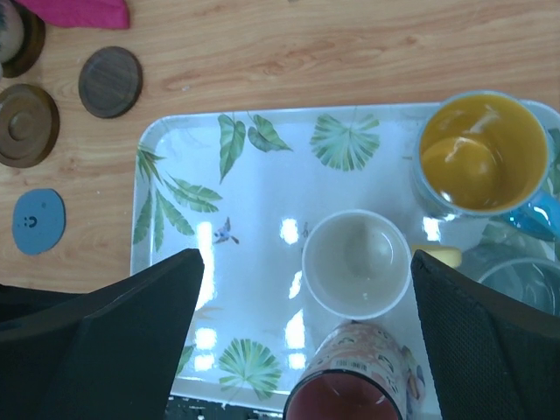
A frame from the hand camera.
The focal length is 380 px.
(1) Which way should a virtual pan shift the view, left or right, so that the blue cup at [484, 157] drifts toward the edge?
(A) left
(B) right
Solution: (A) left
(2) To push the cream cup at [358, 262] closer to the grey cup at [541, 289], which way in the camera image should the gripper shove it, right or left?
(A) left
(B) right
Solution: (B) right
(3) To separate the grey cup at [541, 289] from the gripper, is it good advice to move the grey cup at [541, 289] toward the camera image's right?
(A) no
(B) yes
Solution: (B) yes
(4) If the cream cup at [358, 262] and the blue cup at [484, 157] swapped places, on which side of the blue cup at [484, 157] would the cream cup at [358, 262] then be in the image, left or right?
(A) left
(B) right
Solution: (B) right
